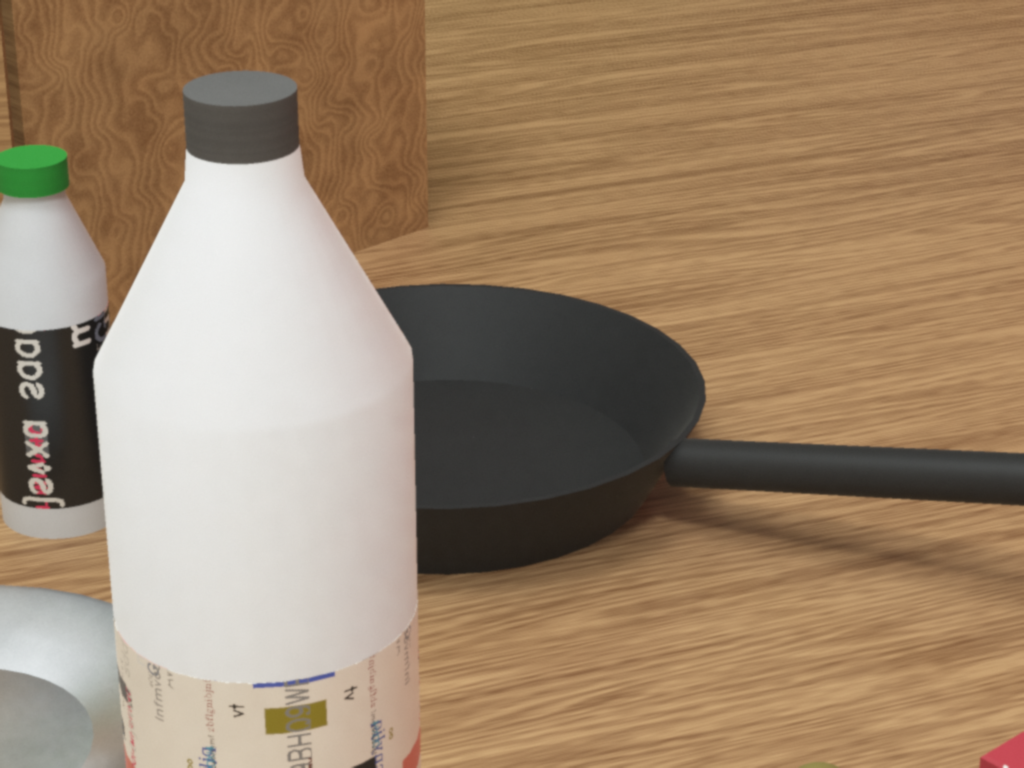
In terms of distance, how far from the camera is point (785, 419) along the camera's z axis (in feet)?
3.744

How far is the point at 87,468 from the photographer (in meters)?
1.024

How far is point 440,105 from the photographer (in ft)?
5.173

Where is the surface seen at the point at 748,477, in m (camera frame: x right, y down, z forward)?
(0.101, 0.040, 0.999)

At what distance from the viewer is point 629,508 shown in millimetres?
1029

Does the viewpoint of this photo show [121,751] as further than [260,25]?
No

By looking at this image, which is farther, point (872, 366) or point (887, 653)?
point (872, 366)

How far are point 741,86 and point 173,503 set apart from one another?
105.1 cm

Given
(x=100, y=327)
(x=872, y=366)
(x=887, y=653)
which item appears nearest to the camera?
(x=887, y=653)

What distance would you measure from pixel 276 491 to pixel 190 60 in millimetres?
636

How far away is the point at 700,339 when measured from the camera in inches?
48.33

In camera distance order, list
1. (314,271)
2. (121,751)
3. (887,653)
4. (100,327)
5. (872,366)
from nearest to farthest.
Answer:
(314,271)
(121,751)
(887,653)
(100,327)
(872,366)

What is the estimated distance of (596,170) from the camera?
1.461 meters

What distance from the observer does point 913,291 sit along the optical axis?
1.286m

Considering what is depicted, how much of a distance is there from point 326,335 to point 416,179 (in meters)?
0.746

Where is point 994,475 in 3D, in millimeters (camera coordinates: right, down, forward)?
(195, 37, 945)

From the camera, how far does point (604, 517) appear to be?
1.012m

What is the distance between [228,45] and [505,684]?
0.448 m

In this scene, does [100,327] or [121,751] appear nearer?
[121,751]

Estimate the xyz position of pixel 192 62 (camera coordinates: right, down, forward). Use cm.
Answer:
(-16.6, -16.7, 121.4)

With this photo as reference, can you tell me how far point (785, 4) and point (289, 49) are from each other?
64.4 centimetres

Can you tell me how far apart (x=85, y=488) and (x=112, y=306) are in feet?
0.718

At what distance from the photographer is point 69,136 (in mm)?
1174
